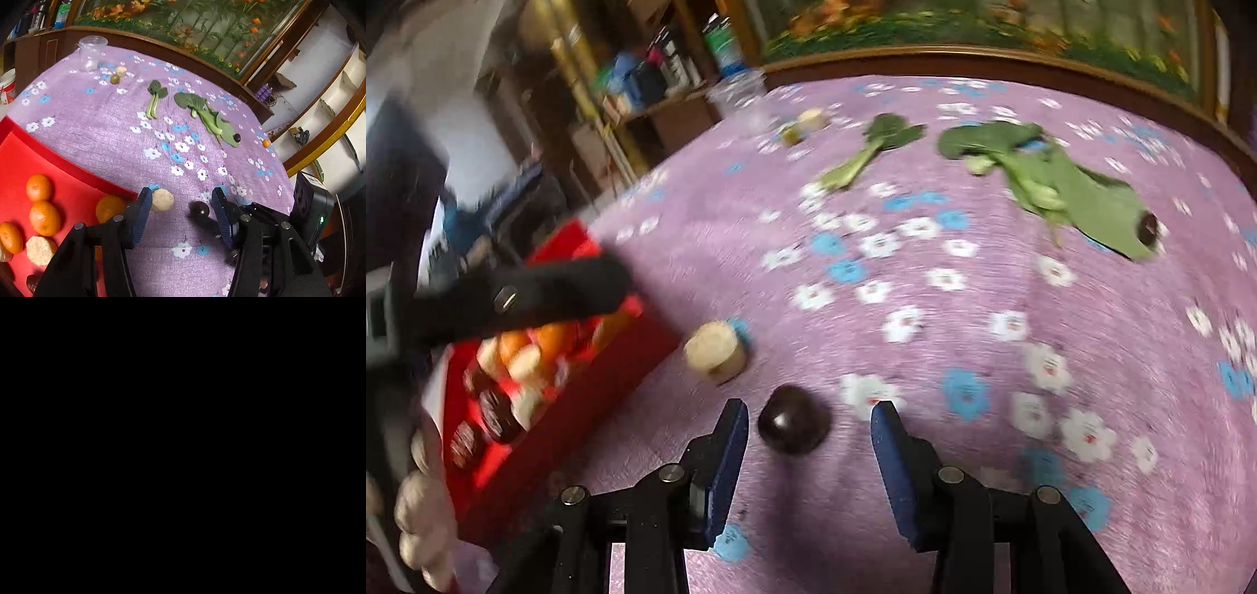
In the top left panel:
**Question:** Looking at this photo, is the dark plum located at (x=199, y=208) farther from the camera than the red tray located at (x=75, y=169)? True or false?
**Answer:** true

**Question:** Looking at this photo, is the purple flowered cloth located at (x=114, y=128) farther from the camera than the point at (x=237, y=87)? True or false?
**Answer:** false

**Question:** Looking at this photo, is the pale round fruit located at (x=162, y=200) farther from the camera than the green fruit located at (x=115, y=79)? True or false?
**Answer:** false

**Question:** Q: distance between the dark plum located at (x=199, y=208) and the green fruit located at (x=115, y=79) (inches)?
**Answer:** 12.2 inches

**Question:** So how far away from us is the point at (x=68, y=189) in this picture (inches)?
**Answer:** 4.7 inches

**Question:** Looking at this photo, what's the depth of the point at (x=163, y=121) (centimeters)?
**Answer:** 27.1 centimeters

